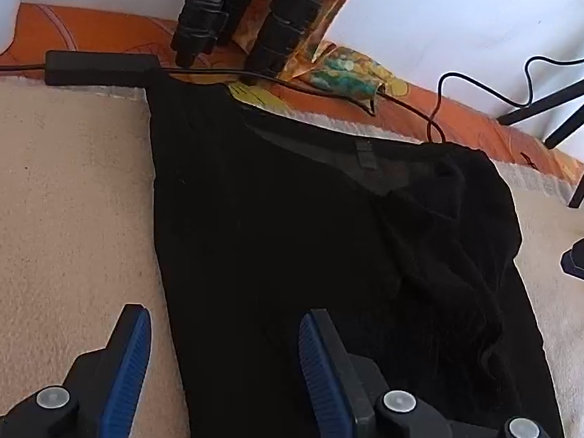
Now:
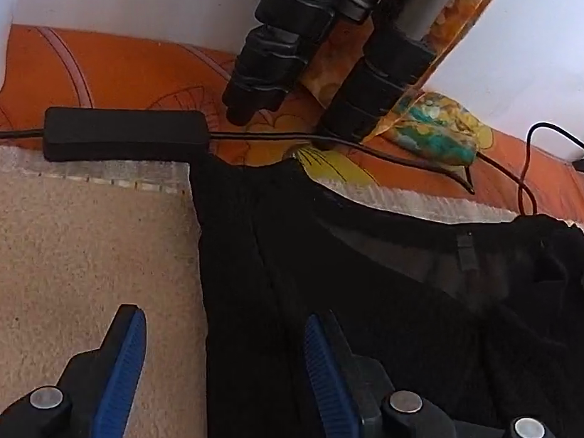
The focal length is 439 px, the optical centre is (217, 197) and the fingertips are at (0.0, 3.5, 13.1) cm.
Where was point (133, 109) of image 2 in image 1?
[107, 52]
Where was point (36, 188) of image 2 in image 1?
[39, 96]
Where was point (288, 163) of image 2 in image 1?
[219, 87]
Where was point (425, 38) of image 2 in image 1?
out of view
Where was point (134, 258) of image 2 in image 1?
[106, 134]
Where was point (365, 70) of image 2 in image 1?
[273, 20]
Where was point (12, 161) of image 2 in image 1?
[21, 84]
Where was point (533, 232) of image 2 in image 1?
[438, 152]
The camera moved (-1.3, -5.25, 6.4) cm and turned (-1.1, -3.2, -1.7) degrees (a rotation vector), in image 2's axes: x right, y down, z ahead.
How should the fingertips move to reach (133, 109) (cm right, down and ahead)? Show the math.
Same point in image 1: (107, 52)
Lens distortion: too large to triangulate
Depth by eye ≈ 18.4 cm
Right of the camera = (x - centre x) · depth / focal length = (133 - 217) · 18.4 / 439 = -3.5 cm
Down from the camera = (y - centre y) · depth / focal length = (109 - 197) · 18.4 / 439 = -3.7 cm
From the fingertips = (right, down, depth) - fingertips = (-3.5, -3.7, 18.4) - (0.0, 3.5, 13.1) = (-3.5, -7.2, 5.3) cm
Between the fingers? no
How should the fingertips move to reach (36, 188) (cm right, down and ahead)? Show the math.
Same point in image 1: (39, 96)
Lens distortion: too large to triangulate
Depth by eye ≈ 13.9 cm
Right of the camera ≈ -6.1 cm
Down from the camera ≈ -0.3 cm
From the fingertips = (right, down, depth) - fingertips = (-6.1, -0.3, 13.9) - (0.0, 3.5, 13.1) = (-6.1, -3.8, 0.8) cm
Between the fingers? no
